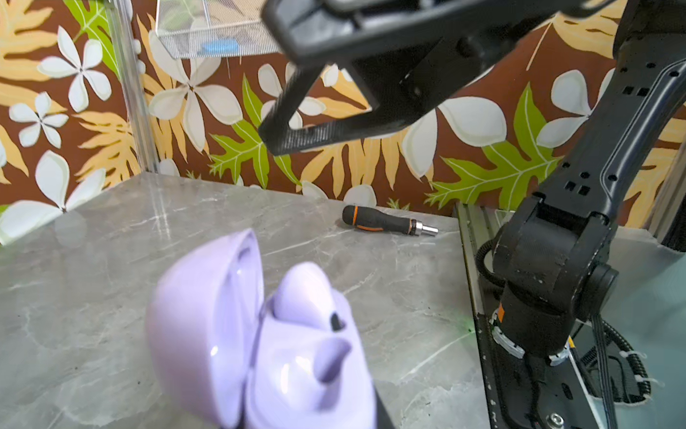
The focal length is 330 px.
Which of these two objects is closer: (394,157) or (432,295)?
(432,295)

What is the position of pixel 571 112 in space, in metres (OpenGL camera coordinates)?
(0.349, 0.150, -0.547)

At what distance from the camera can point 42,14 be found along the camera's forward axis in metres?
0.495

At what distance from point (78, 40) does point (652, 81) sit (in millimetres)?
855

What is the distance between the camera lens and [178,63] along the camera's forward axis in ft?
2.173

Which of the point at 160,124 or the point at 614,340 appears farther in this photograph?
the point at 160,124

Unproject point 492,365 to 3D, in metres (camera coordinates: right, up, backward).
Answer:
(0.148, -0.142, -0.370)

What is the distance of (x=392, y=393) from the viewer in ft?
1.110

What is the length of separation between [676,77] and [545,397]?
282mm

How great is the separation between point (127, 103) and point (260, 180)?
0.359 metres

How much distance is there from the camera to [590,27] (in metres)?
0.491

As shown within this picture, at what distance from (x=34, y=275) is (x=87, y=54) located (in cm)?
42.8

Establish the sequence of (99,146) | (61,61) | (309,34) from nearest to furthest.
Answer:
(309,34)
(61,61)
(99,146)

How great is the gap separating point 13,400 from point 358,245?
43.1 cm

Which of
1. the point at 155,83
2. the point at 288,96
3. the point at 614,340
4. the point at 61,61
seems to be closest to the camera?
the point at 288,96

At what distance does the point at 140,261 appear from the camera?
469 mm

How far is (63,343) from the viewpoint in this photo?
34.4 centimetres

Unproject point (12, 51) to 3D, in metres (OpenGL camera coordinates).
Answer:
(-0.550, 0.253, -0.464)

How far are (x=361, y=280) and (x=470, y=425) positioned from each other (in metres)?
0.192

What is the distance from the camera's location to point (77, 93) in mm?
583

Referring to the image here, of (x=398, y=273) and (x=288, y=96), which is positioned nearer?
(x=288, y=96)

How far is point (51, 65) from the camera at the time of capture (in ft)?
1.722

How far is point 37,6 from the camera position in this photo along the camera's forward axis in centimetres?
48.4
